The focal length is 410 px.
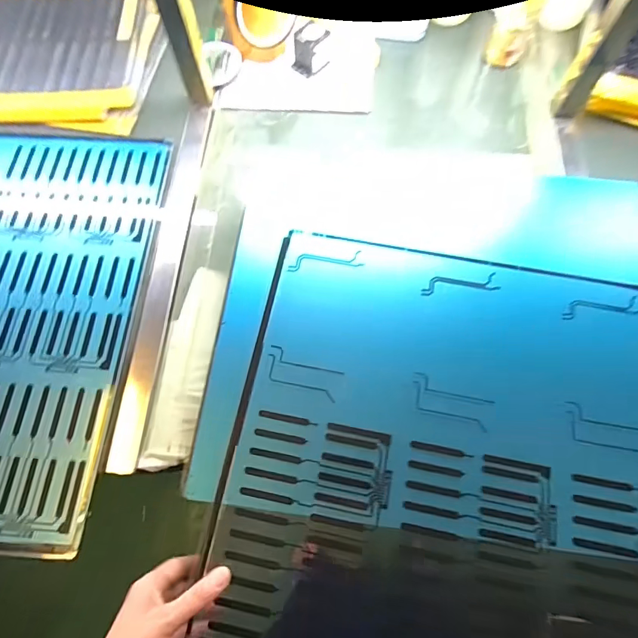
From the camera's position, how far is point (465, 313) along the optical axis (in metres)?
0.47

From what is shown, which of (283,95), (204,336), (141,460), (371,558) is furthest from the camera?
(283,95)

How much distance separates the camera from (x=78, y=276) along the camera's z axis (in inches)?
19.41

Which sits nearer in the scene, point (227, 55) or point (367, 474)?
point (367, 474)

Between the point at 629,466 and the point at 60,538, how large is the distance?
565 millimetres

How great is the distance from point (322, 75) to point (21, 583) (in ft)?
4.35

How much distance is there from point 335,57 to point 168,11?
0.25 metres

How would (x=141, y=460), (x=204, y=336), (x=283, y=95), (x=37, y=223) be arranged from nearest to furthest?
(x=141, y=460) → (x=204, y=336) → (x=37, y=223) → (x=283, y=95)

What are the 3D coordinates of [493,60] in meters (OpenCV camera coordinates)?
(0.261, -0.387, 0.609)

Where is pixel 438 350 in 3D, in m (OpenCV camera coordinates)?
(0.134, 0.035, 0.454)

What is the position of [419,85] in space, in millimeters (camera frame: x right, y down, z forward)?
(190, -440, 768)

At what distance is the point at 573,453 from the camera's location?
41.4cm

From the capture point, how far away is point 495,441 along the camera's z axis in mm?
418

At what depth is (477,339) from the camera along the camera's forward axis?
459mm

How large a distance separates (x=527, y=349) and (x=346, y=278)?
0.22 metres

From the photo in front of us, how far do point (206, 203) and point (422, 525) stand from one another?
448mm

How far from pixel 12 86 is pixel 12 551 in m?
0.63

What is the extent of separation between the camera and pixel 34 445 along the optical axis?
42.5cm

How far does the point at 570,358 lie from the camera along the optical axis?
45.2cm

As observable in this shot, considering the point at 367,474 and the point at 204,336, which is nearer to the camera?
the point at 367,474

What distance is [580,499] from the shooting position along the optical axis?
15.62 inches

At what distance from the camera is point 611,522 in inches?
15.34

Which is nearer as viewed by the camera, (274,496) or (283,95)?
(274,496)
